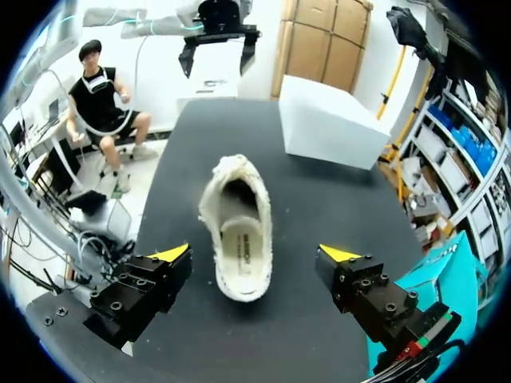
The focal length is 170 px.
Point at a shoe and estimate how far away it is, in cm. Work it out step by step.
Location: (235, 211)
Edges: (210, 231), (271, 225)
Apparent span = √((271 − 210)² + (231 − 225)²) = 61 px
Real span ≈ 7.6 cm
Depth = focal length × real span / apparent span = 170 × 7.6 / 61 = 21.2 cm
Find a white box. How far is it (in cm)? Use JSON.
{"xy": [327, 127], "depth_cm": 36.5}
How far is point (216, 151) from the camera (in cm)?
41.7
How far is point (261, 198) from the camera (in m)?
0.216
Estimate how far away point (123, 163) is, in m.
1.326
